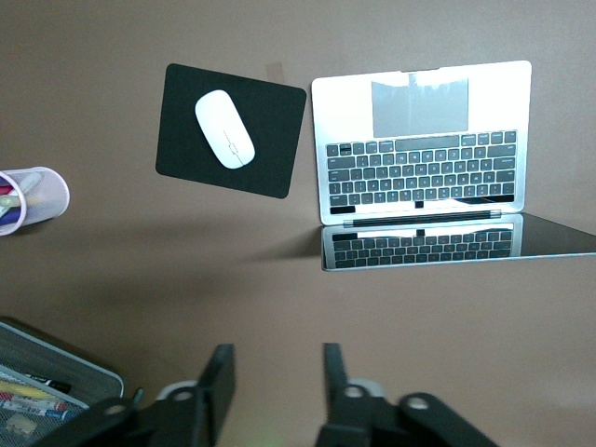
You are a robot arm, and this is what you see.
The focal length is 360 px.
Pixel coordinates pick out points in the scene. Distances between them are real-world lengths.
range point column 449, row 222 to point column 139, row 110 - 483mm
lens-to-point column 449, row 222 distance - 523mm
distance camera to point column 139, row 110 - 527mm
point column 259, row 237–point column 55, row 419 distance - 450mm
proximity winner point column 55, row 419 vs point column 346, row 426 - point column 346, row 426
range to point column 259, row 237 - 561mm
